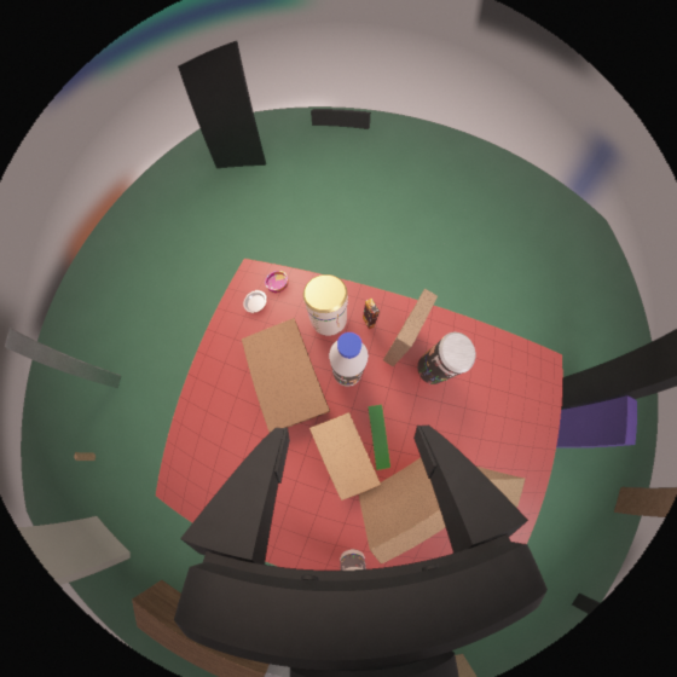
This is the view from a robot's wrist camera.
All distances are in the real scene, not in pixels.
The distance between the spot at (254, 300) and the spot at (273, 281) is 6 centimeters.
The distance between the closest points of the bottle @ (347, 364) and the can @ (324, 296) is 5 centimeters.
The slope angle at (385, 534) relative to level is 89 deg.
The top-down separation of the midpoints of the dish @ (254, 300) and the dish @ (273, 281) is 7 centimeters.
